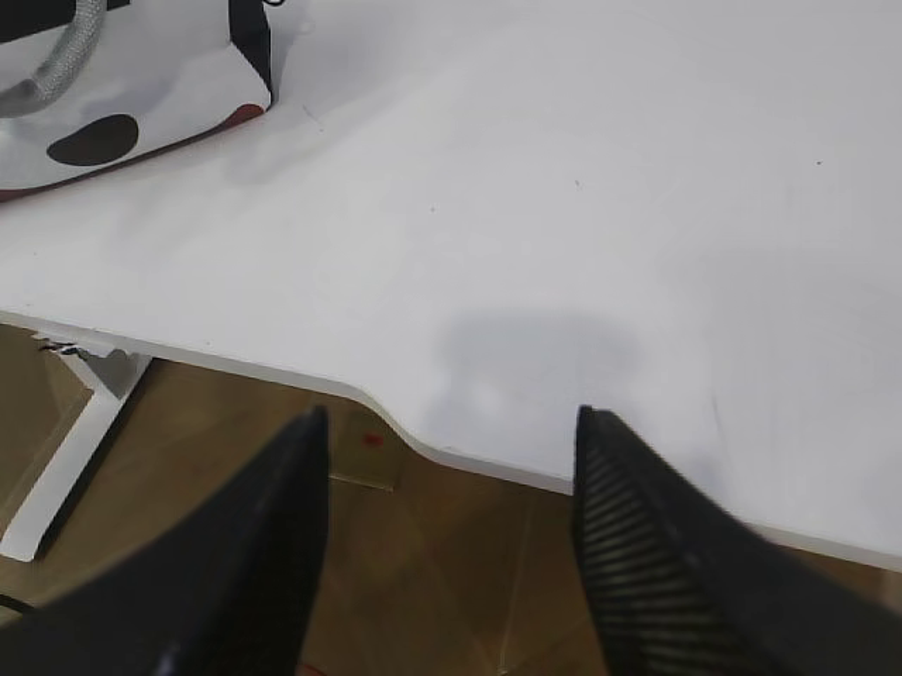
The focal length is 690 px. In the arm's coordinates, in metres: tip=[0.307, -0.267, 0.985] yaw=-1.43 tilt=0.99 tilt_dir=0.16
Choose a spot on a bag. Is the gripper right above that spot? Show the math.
Bag: pixel (138, 78)
Spot straight below the gripper: (454, 635)
Offset right in the image ≈ -0.187 m
Offset up in the image ≈ 0.312 m
Image right, in the arm's axes = (cos(yaw), sin(yaw)) = (cos(-1.43), sin(-1.43)) = (0.140, -0.990)
Image up, in the arm's axes = (-sin(yaw), cos(yaw)) = (0.990, 0.140)
Move = offset right × image right + offset up × image up = -0.187 × (0.140, -0.990) + 0.312 × (0.990, 0.140) = (0.283, 0.229) m
Goal = tip + move = (0.307, -0.267) + (0.283, 0.229) = (0.590, -0.038) m
Distance to move = √(0.283² + 0.229²) = 0.364 m
Lined up (within 0.02 m)? 0.364 ≥ 0.02, so no
